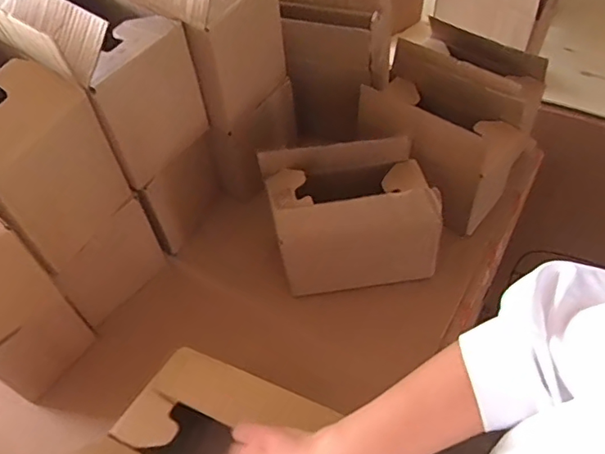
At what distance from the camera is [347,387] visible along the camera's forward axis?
24.95 inches

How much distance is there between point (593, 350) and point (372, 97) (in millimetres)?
431

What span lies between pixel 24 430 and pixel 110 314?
16.6 cm

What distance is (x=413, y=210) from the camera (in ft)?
1.987

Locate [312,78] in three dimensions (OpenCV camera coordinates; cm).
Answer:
(1.5, -22.6, 80.8)

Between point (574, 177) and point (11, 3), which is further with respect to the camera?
point (574, 177)

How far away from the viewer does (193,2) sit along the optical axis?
575mm

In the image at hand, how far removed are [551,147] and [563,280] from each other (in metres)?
0.666

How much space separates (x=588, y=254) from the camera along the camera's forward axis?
1105 mm

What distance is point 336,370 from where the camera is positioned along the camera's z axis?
2.115ft

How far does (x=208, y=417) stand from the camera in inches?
19.87

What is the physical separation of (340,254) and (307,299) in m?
0.100

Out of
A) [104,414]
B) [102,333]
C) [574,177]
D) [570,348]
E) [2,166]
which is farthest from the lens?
[574,177]

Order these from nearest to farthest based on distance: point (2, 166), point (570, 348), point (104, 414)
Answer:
point (570, 348) < point (2, 166) < point (104, 414)

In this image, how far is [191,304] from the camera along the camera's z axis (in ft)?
2.403

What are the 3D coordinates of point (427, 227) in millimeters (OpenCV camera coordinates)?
(150, 0, 632)

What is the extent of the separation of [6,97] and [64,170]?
8.5 centimetres

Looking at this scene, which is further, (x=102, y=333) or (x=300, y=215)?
(x=102, y=333)

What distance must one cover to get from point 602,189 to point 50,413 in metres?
0.993

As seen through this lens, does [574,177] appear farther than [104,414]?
Yes

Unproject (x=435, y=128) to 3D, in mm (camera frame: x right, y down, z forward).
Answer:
(168, -124, 665)

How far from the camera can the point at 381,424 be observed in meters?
0.410

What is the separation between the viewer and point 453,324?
69.8 centimetres
